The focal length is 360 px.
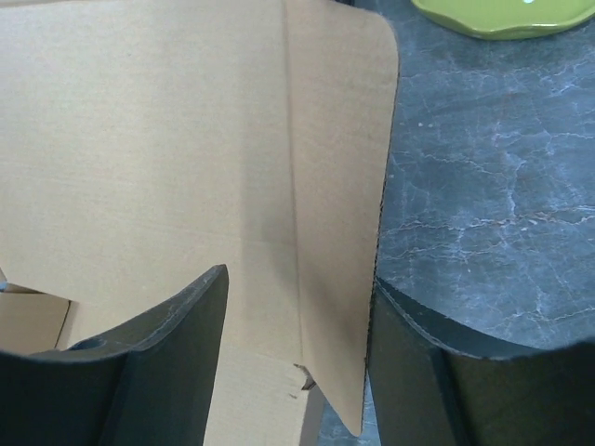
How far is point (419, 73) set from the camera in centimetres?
27.9

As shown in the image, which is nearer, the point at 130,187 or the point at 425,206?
the point at 130,187

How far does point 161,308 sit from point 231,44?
0.384 ft

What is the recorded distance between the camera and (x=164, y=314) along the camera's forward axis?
0.09m

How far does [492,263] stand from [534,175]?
6.5 cm

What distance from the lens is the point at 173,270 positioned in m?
0.20

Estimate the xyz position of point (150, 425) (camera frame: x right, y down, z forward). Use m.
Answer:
(-0.029, 0.040, 0.071)

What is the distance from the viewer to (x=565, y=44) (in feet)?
0.81

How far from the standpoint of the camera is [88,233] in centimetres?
22.4

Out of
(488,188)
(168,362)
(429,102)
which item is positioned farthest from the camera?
(429,102)

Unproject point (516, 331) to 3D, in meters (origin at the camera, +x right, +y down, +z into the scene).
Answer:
(0.137, 0.067, 0.223)

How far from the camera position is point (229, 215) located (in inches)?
6.93

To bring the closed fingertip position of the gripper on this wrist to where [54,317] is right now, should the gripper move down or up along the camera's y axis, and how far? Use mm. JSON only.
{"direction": "down", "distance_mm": 60}

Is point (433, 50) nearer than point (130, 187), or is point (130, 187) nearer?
point (130, 187)

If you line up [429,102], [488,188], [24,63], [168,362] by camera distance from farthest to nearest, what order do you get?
1. [429,102]
2. [488,188]
3. [24,63]
4. [168,362]

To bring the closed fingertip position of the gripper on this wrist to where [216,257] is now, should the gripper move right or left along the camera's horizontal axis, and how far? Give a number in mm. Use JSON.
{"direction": "left", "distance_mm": 40}

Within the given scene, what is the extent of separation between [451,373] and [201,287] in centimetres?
8.0

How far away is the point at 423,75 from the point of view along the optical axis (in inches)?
10.94

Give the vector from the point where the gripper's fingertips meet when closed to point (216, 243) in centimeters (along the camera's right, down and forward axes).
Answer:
(-3.9, -1.1, 3.7)

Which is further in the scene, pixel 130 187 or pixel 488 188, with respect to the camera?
pixel 488 188

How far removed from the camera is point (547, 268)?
0.23 m

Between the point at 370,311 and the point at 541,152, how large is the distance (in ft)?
0.65

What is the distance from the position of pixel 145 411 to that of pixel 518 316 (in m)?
0.23

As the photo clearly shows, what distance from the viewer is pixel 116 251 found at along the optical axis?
0.22 m

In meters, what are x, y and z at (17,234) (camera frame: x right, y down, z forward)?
(-0.195, 0.007, 0.252)

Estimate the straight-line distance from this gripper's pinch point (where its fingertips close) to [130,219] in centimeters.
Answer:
10.9
